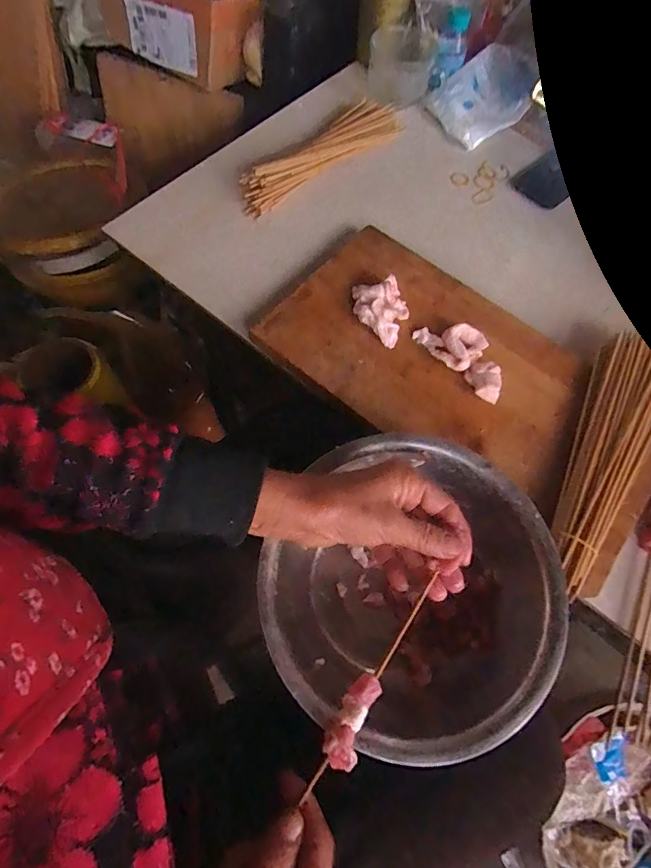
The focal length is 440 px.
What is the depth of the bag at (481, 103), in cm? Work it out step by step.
Opposite edges: (446, 134), (533, 62)
True size ≈ 15.8 cm
Apparent size = √((533 − 446)² + (134 − 62)²) = 113 px
Distance = focal length × true size / apparent size = 440 × 15.8 / 113 = 61.5 cm
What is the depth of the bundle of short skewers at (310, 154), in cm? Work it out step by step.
Opposite edges: (241, 201), (395, 109)
True size ≈ 22.9 cm
Apparent size = √((395 − 241)² + (201 − 109)²) = 179 px
Distance = focal length × true size / apparent size = 440 × 22.9 / 179 = 56.3 cm
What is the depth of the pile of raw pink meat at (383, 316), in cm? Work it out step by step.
Opposite edges: (364, 283), (391, 349)
True size ≈ 7.4 cm
Apparent size = √((391 − 364)² + (349 − 283)²) = 71 px
Distance = focal length × true size / apparent size = 440 × 7.4 / 71 = 45.9 cm
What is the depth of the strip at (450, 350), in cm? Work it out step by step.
Opposite edges: (416, 329), (469, 367)
True size ≈ 6.7 cm
Apparent size = √((469 − 416)² + (367 − 329)²) = 65 px
Distance = focal length × true size / apparent size = 440 × 6.7 / 65 = 45.4 cm
